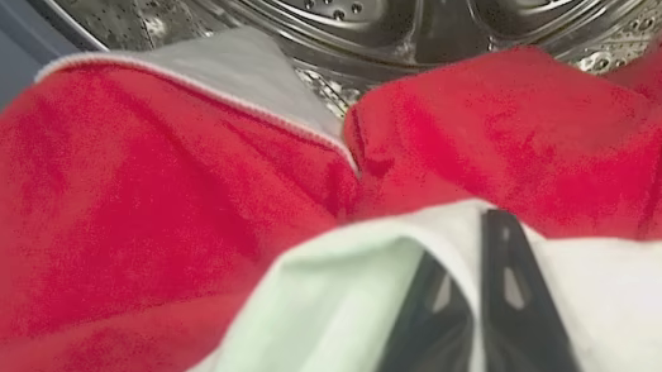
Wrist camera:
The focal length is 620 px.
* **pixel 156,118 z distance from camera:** 19.0 cm
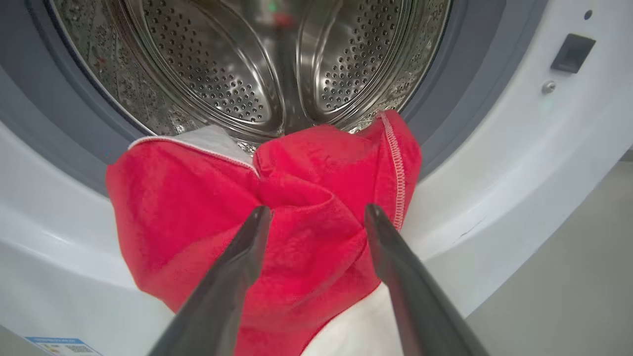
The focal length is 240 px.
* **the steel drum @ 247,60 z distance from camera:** 44.7 cm
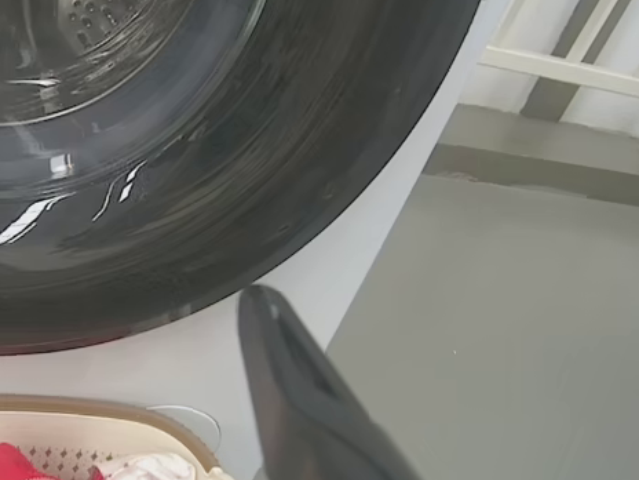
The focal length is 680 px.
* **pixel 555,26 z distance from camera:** 157.7 cm
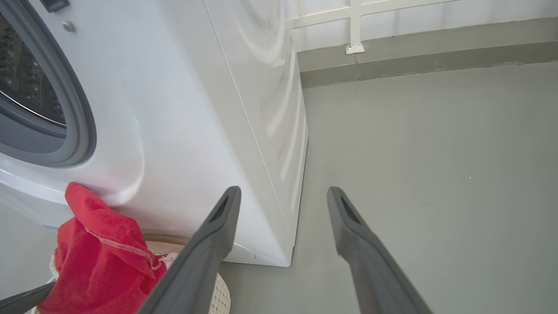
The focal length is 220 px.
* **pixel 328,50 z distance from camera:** 100.8 cm
